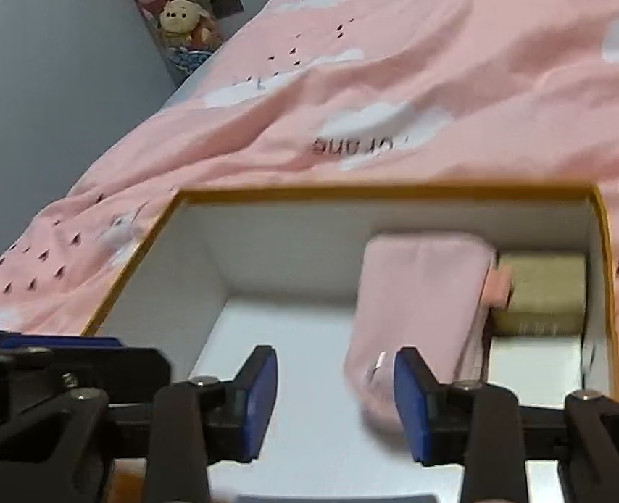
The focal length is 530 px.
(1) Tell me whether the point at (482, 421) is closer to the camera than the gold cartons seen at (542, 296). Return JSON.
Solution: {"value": true}
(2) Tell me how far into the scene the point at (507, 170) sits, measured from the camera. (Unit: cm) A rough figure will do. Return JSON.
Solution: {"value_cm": 43}
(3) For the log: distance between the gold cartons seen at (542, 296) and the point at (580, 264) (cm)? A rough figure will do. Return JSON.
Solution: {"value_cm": 3}
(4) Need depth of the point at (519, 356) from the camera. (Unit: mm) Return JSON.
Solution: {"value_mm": 316}
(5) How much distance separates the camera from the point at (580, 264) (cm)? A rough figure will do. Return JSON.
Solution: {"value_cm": 31}
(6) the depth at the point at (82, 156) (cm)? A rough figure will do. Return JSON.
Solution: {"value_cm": 176}
